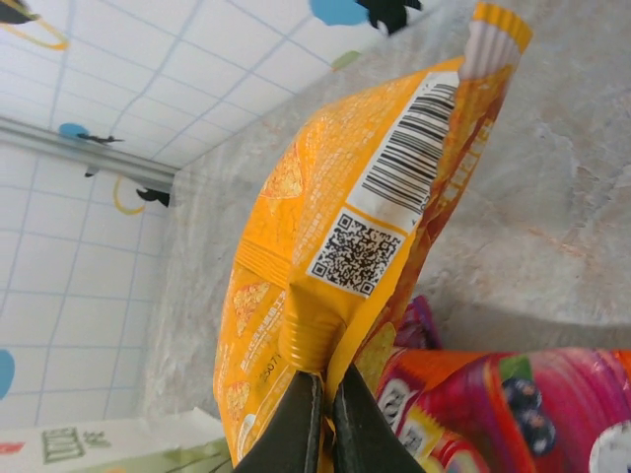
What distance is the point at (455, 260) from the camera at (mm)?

Approximately 189 mm.

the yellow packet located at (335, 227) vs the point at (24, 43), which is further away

That's the point at (24, 43).

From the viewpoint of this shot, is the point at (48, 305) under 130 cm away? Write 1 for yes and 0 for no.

1

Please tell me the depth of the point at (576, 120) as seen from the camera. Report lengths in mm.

About 156 mm from the camera.

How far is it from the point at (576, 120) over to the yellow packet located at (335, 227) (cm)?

14 cm

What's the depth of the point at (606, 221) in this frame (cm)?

It's roughly 14 cm from the lens.

